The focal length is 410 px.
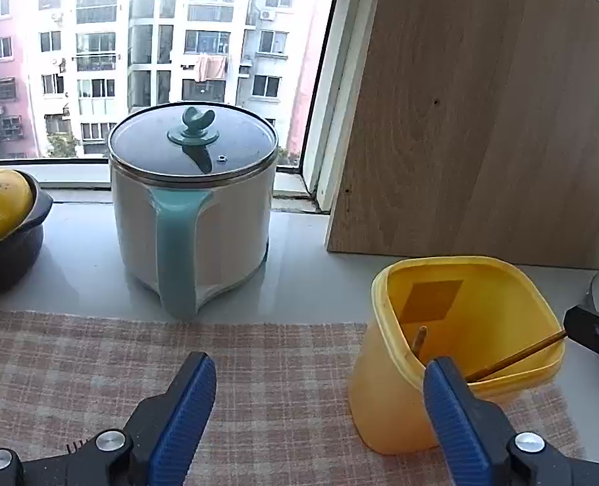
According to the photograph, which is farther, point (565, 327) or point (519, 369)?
point (519, 369)

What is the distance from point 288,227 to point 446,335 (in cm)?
25.7

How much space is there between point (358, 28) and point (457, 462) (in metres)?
0.437

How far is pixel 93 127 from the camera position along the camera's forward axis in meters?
0.512

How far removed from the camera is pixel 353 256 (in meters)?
0.509

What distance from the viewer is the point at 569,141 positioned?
45.0 cm

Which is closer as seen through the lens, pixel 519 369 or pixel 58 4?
pixel 519 369

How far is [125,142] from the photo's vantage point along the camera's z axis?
0.349 metres

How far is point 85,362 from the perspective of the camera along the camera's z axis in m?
0.330

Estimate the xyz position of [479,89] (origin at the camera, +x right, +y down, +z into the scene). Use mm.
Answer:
(204, -178, 408)

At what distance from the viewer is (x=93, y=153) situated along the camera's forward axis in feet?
1.760

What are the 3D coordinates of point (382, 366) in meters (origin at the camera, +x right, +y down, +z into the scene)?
(0.056, 0.084, 0.262)

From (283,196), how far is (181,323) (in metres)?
0.257

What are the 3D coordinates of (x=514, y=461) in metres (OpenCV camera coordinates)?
(0.044, 0.045, 0.066)

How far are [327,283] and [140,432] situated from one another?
1.289 feet

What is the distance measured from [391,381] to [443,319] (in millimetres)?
121

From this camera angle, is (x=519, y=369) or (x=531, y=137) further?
(x=531, y=137)

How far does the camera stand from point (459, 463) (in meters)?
0.079

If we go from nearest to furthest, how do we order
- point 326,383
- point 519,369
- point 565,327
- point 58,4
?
point 565,327 < point 519,369 < point 326,383 < point 58,4

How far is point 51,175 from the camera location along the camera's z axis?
1.676 feet

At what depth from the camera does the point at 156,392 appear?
1.059ft

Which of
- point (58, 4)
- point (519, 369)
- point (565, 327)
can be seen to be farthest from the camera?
point (58, 4)

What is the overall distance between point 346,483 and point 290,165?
1.432 feet
